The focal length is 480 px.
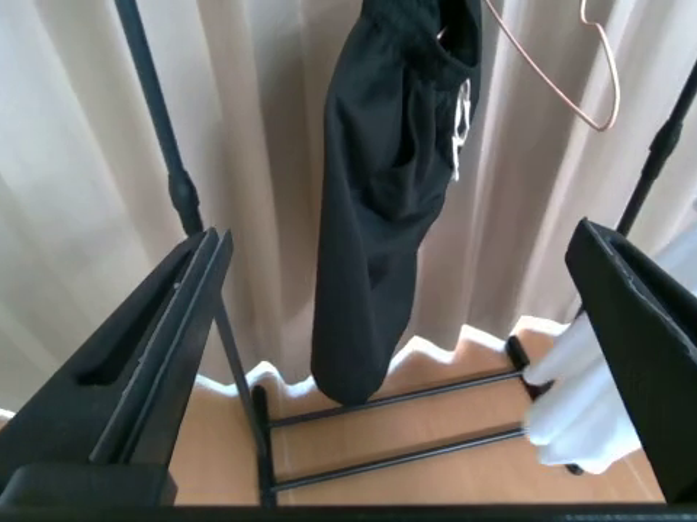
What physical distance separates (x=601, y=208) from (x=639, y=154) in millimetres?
166

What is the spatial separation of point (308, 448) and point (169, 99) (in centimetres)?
92.9

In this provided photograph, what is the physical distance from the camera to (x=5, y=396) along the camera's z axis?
126.5cm

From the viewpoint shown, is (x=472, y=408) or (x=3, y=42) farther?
(x=472, y=408)

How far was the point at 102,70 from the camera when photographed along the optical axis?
71.4 cm

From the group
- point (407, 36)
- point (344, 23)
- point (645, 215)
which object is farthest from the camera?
point (645, 215)

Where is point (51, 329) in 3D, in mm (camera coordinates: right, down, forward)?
(-676, 157, 1099)

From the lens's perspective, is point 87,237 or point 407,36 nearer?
point 407,36

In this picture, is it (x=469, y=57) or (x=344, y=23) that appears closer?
(x=469, y=57)

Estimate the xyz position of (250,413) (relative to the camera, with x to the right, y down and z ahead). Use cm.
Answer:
(-22.5, 35.2, 109.9)

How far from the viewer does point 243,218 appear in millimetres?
978

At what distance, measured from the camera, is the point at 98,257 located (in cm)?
96.8

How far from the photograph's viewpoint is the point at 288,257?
1029 mm

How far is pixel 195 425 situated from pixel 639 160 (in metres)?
1.317

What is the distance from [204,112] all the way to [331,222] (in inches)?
16.47

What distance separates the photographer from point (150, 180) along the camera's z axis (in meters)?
0.860

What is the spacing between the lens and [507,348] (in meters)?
1.454

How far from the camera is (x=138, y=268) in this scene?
1010 millimetres

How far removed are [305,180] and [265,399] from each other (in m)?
0.736

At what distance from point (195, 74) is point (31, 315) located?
2.268 feet

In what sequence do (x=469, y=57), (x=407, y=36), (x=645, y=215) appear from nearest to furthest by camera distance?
(x=407, y=36)
(x=469, y=57)
(x=645, y=215)

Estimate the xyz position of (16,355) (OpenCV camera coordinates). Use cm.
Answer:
(-79.1, 22.7, 115.2)

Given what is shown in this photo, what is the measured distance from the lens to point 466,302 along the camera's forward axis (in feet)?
4.461
